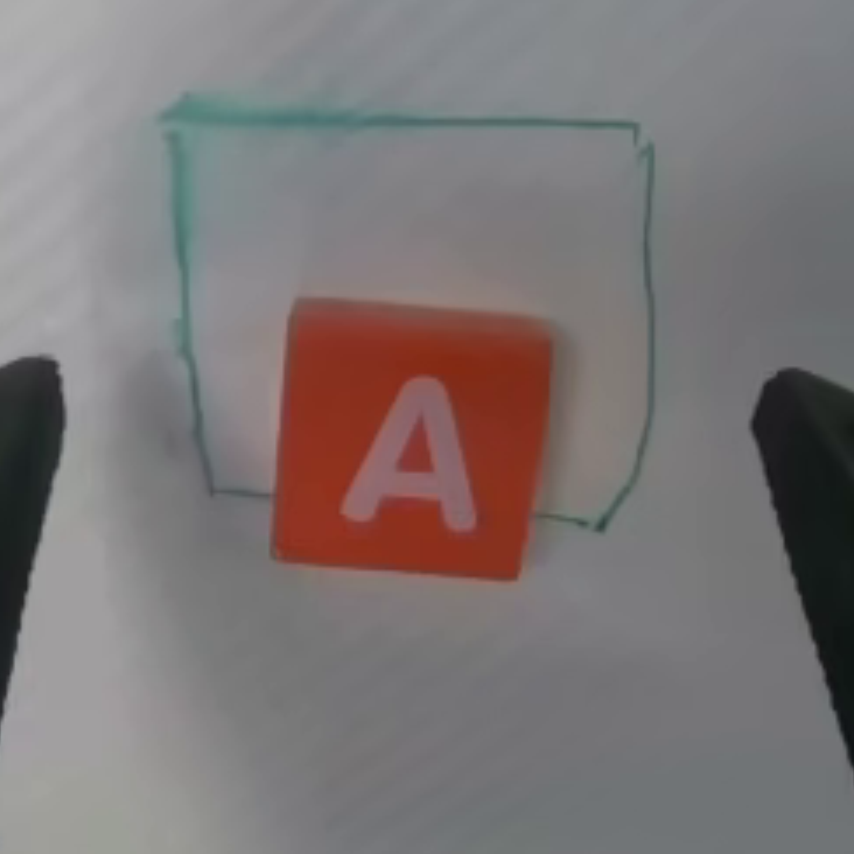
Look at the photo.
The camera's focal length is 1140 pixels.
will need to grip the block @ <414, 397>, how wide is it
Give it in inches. 1.2 in.
